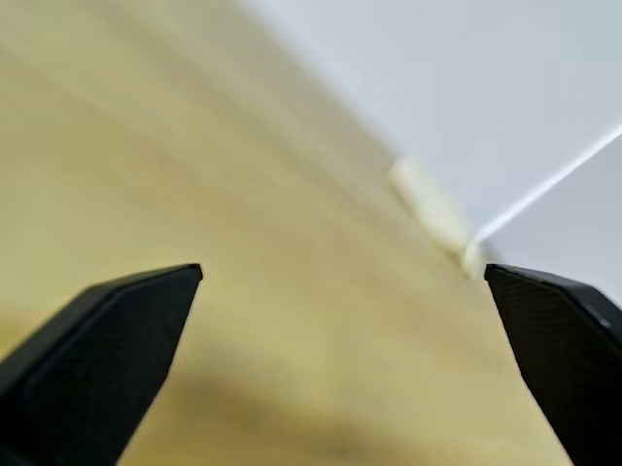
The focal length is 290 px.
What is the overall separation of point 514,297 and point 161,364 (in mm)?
99

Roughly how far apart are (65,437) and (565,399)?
0.101m

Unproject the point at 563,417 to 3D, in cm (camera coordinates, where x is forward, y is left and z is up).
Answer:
(6.6, -5.6, -3.9)

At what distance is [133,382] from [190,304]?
0.029 metres

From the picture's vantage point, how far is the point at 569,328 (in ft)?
0.207

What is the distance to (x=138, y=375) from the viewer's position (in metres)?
0.070

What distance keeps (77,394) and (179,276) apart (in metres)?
0.037

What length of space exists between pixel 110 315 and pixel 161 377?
2.9cm

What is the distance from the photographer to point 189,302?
9.3 centimetres

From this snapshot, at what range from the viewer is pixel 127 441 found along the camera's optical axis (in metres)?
0.068

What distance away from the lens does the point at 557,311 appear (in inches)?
2.62

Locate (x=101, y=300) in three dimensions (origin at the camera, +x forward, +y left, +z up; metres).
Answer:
(0.061, 0.045, -0.011)

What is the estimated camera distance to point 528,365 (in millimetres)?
79

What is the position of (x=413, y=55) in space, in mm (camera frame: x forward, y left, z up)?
(516, -168, 337)

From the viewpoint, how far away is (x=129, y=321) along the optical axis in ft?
0.218

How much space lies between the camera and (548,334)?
7.0cm

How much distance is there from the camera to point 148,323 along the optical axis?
0.073m

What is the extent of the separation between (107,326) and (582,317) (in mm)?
97
